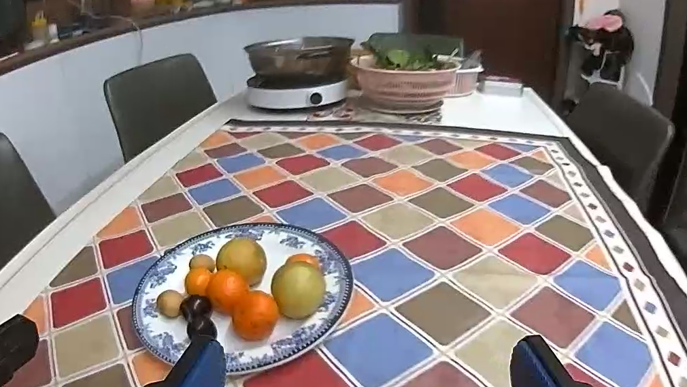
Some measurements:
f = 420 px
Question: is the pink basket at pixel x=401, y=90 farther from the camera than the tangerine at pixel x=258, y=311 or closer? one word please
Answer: Farther.

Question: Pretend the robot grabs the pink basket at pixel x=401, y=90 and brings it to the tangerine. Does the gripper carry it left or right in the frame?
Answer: Left.

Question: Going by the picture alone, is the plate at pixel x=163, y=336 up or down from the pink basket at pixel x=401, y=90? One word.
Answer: Down.

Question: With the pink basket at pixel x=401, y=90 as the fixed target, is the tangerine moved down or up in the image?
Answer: Up.

